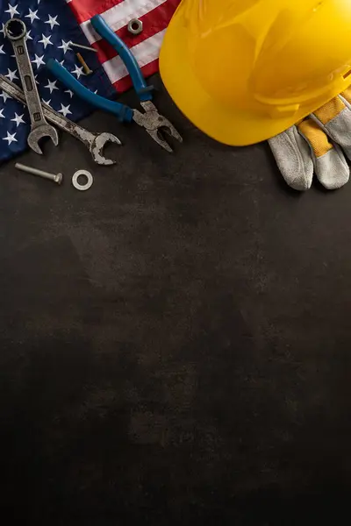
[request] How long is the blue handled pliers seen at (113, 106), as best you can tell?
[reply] roughly 180 mm
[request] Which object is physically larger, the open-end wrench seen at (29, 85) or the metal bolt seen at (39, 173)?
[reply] the open-end wrench
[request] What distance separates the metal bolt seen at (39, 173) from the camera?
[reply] roughly 1100 mm
